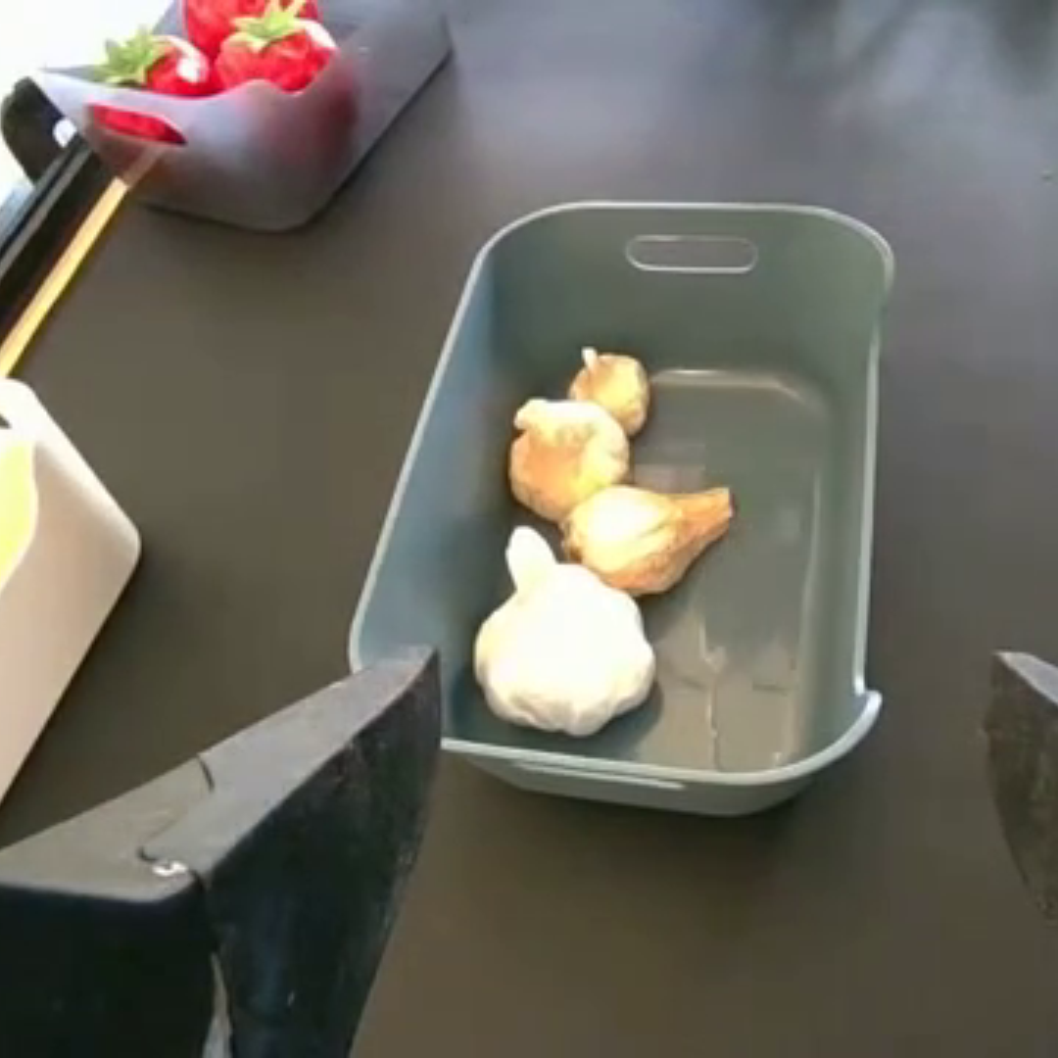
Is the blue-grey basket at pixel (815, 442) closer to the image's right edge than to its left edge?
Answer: yes
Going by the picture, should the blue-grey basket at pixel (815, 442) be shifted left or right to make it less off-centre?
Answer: left
